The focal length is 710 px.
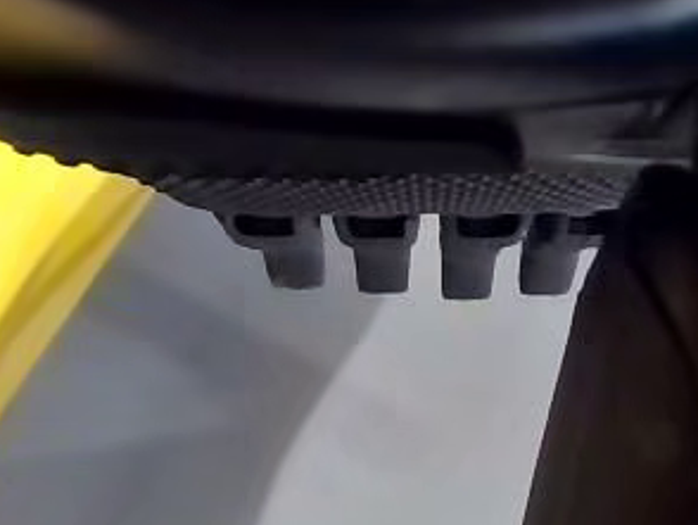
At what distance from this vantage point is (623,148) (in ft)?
0.20

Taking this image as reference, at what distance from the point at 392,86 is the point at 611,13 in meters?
0.02

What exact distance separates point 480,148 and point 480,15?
0.54 inches

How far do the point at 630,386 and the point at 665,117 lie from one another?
0.02 meters

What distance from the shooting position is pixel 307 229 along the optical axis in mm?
118

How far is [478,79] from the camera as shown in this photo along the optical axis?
0.06m

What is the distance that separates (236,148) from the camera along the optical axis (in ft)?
0.23

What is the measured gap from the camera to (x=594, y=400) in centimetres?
5.9

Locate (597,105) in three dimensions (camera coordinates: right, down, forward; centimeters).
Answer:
(2.0, -1.2, 5.6)

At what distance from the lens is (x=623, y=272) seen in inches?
2.31

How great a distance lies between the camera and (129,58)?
2.34 inches

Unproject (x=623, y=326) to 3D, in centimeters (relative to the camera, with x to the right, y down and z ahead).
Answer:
(2.3, 0.5, 5.7)

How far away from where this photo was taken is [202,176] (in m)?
0.08

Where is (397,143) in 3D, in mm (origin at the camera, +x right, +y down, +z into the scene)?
(4, -10, 64)

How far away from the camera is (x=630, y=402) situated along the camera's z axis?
0.06m
